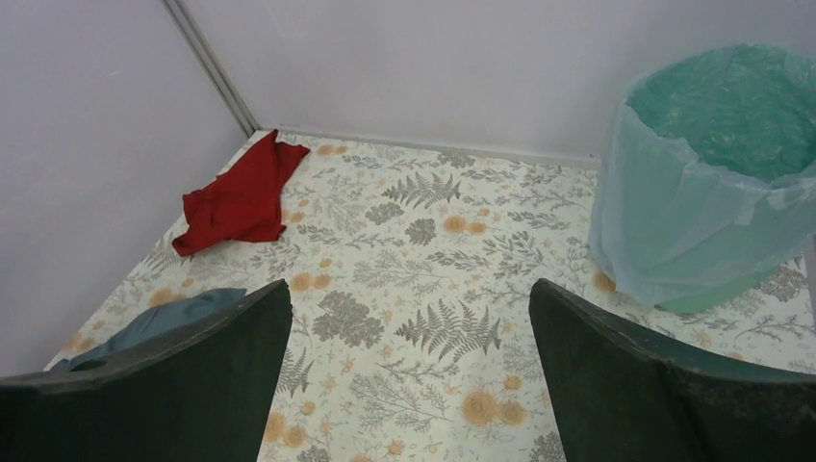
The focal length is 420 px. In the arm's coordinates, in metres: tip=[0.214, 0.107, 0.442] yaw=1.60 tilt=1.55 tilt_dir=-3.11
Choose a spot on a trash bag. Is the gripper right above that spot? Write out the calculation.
Trash bag: at (703, 211)
Spot straight below the gripper: below the picture
Gap right in the picture ≈ 0.240 m
Gap up in the picture ≈ 0.187 m
Picture right, in the arm's axes = (cos(yaw), sin(yaw)) = (cos(1.60), sin(1.60)) = (-0.029, 1.000)
Picture up, in the arm's axes = (-sin(yaw), cos(yaw)) = (-1.000, -0.029)
Move = gap right × picture right + gap up × picture up = 0.240 × (-0.029, 1.000) + 0.187 × (-1.000, -0.029) = (-0.194, 0.235) m
Goal = tip + move = (0.214, 0.107) + (-0.194, 0.235) = (0.020, 0.342) m
Distance to move = √((-0.194)² + 0.235²) = 0.305 m
Lined up (within 0.02 m)? 0.305 ≥ 0.02, so no
